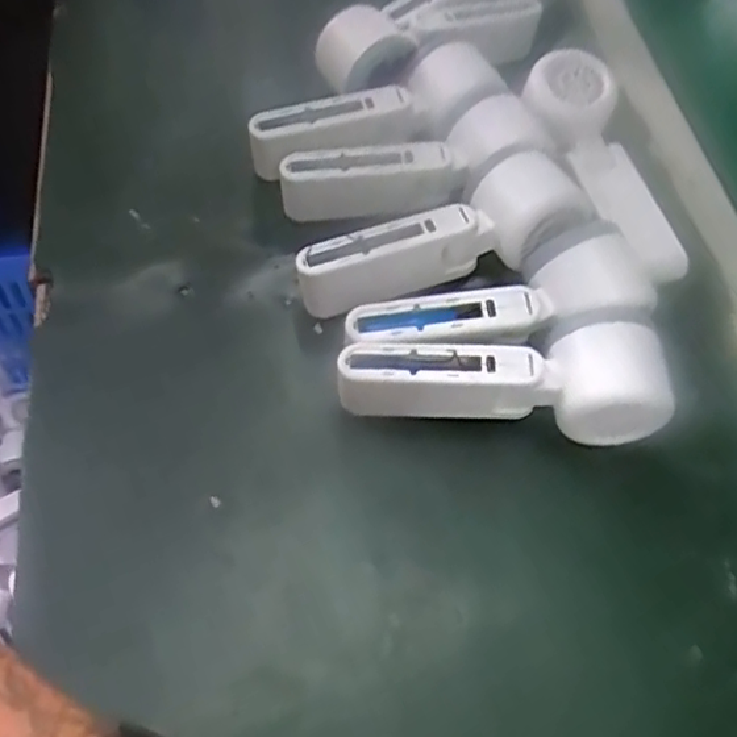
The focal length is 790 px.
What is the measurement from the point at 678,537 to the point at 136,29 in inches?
19.21

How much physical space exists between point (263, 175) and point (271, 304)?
94mm

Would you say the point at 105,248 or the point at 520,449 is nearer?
the point at 520,449

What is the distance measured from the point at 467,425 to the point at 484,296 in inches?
2.72

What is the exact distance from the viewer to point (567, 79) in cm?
48.0

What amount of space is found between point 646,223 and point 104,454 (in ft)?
1.079

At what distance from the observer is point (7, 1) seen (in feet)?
2.101

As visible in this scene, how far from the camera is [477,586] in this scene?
1.240 feet

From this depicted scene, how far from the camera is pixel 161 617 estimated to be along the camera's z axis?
371 mm

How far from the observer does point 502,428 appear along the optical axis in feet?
1.384

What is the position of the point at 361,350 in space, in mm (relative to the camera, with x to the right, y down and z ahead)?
(-4, -9, 392)

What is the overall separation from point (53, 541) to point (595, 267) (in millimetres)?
307

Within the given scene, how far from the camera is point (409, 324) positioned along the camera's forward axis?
40.6 cm

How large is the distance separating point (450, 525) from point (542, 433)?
0.074 meters

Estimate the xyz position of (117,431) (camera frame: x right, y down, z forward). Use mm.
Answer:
(-128, 32, 401)

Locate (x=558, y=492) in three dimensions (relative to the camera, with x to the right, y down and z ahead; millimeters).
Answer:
(99, 64, 409)

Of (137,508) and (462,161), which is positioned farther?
(462,161)

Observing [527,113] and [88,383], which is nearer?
[88,383]

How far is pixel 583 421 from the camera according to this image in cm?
39.5

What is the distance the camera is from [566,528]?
15.67 inches

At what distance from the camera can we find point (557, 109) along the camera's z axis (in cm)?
47.9
